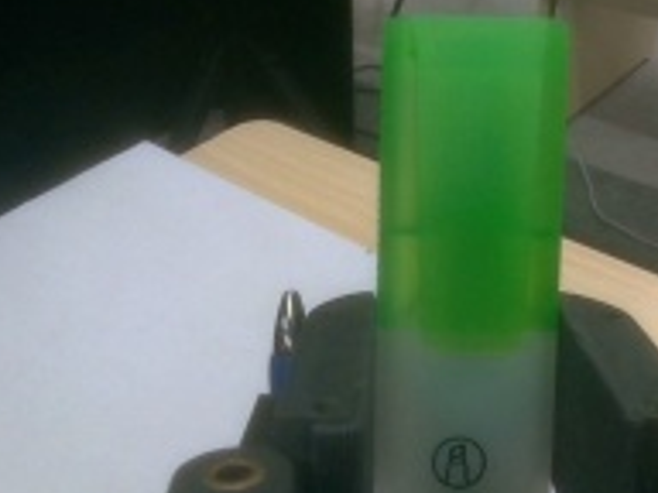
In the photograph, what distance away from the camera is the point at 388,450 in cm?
8.1

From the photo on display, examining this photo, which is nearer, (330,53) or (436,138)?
(436,138)

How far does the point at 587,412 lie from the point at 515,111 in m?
0.03

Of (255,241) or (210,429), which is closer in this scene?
(210,429)

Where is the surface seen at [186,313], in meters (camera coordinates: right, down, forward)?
(-0.071, 0.034, 0.381)

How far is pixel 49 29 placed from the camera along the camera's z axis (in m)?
0.90

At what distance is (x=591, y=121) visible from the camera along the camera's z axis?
180.7 centimetres

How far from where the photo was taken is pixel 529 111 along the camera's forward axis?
0.246ft

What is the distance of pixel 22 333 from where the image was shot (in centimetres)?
37.9

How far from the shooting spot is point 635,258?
1411mm

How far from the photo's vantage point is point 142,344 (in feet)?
1.20

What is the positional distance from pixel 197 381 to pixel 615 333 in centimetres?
28.1

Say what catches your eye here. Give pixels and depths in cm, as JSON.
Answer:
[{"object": "translucent white barrel", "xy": [471, 388], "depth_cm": 7.7}]

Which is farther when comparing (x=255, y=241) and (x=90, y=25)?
(x=90, y=25)

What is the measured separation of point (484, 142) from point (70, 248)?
39.0 cm

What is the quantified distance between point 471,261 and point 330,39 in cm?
129.8

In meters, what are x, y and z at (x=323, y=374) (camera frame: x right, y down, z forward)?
(0.000, 0.014, 0.079)

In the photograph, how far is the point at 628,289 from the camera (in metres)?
0.40
